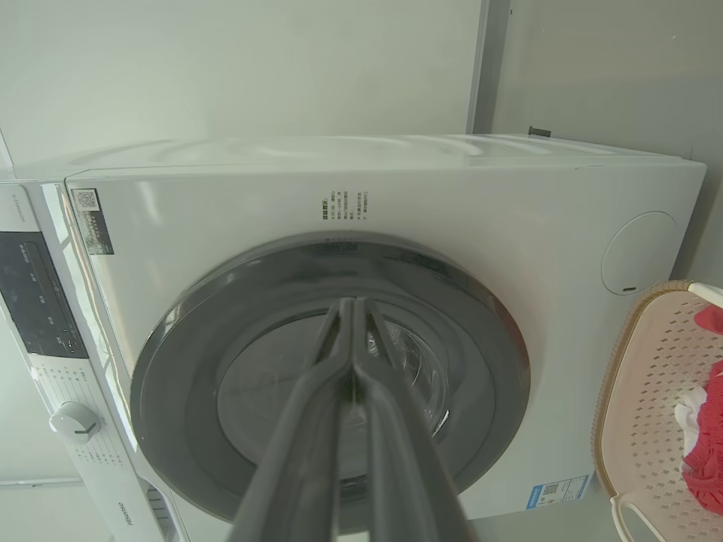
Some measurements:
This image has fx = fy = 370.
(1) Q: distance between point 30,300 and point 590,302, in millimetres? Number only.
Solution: 691
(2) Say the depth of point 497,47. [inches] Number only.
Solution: 37.2
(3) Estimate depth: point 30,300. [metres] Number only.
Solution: 0.443
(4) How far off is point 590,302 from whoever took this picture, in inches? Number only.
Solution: 18.4
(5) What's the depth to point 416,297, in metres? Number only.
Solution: 0.411
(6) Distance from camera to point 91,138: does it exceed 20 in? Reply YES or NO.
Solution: YES
